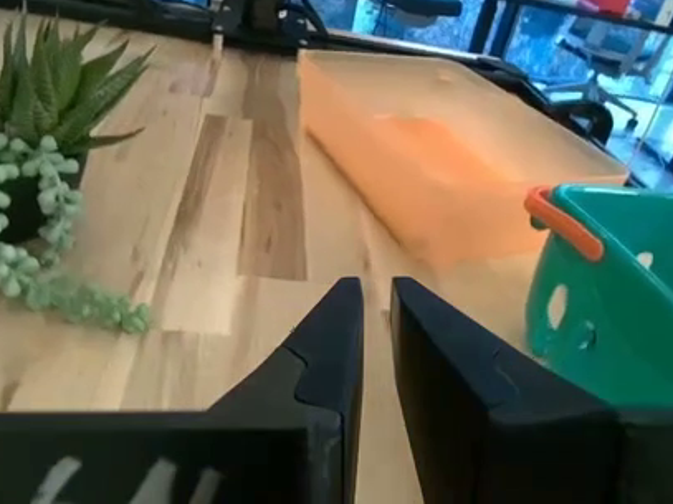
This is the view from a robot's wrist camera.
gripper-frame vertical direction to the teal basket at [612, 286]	Down.
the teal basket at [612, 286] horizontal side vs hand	Right.
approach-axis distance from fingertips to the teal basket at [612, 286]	11cm.
